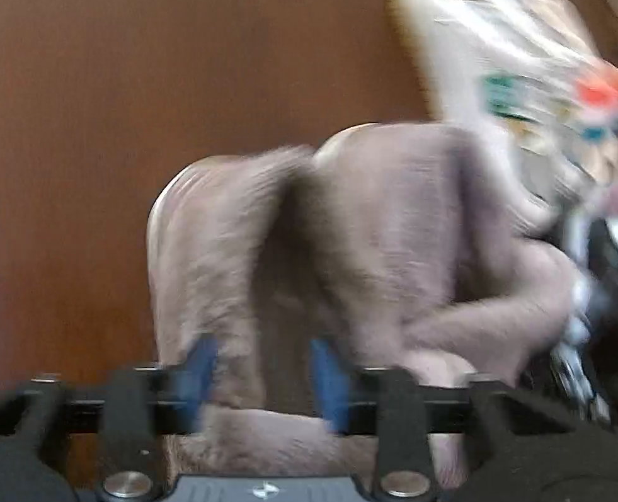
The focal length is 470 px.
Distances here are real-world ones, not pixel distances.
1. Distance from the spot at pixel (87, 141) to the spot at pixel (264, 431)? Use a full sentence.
The straight-line distance between the spot at pixel (264, 431) and the spot at pixel (87, 141) is 17.8 cm.
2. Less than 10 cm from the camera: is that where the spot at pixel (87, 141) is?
No
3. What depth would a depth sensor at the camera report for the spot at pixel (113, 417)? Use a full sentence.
The image puts the spot at pixel (113, 417) at a depth of 7.8 cm.
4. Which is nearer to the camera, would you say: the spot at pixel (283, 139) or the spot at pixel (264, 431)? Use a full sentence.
Comparing the spot at pixel (283, 139) and the spot at pixel (264, 431), the smaller distance from the camera belongs to the spot at pixel (264, 431).
